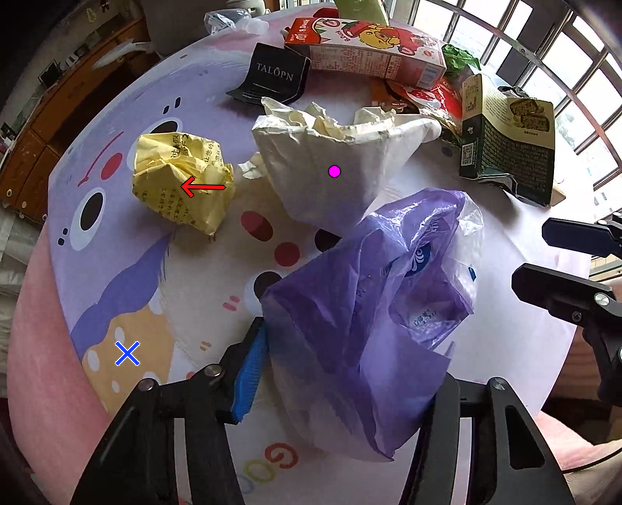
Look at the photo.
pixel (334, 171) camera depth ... 9 cm
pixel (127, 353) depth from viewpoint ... 10 cm
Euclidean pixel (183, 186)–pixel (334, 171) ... 7 cm
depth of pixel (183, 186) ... 10 cm
